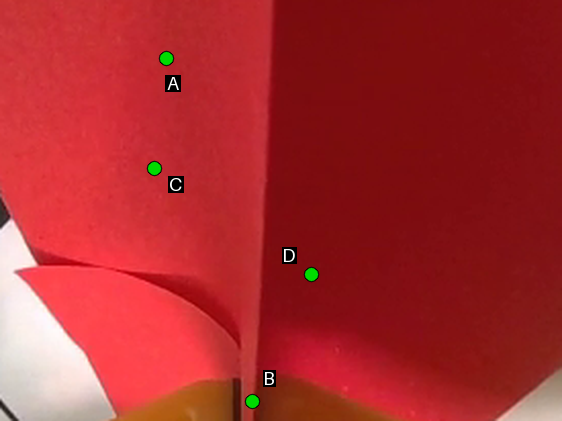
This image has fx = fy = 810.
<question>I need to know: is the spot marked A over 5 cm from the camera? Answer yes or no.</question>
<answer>Yes</answer>
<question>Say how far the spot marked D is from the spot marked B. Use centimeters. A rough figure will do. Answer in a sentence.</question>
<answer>The direct distance between the spot marked D and the spot marked B works out to 2 cm.</answer>
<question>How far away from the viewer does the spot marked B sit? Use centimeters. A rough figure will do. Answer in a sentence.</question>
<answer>The camera sees the spot marked B at a depth of 8 cm.</answer>
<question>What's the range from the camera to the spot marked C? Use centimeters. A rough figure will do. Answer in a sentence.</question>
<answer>The camera sees the spot marked C at a depth of 11 cm.</answer>
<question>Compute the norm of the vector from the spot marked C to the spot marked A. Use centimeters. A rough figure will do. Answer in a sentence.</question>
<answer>In the real scene, the spot marked C and the spot marked A are separated by 2 cm, point to point.</answer>
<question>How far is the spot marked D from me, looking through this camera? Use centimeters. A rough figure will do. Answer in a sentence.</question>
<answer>As far as I can tell, the spot marked D is 10 cm from the camera.</answer>
